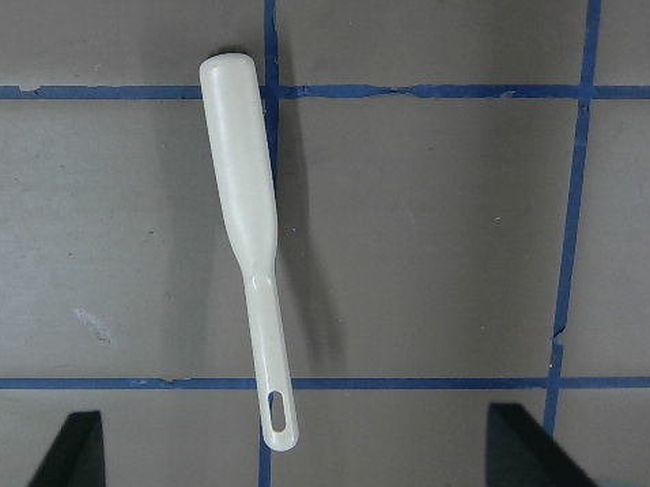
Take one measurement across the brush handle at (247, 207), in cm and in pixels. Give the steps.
Real span ≈ 28.1 cm
Edge pixels: (225, 54), (282, 450)
Span in pixels = √((282 − 225)² + (450 − 54)²) = 400 px
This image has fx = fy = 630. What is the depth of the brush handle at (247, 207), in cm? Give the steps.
Distance from the camera = focal length × real span / span in pixels = 630 × 28.1 / 400 = 44.3 cm
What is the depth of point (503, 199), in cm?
49.3
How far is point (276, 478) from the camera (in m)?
0.54
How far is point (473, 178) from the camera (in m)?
0.49
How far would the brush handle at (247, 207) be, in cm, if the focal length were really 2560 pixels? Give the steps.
Distance from the camera = focal length × real span / span in pixels = 2560 × 28.1 / 400 = 179.8 cm
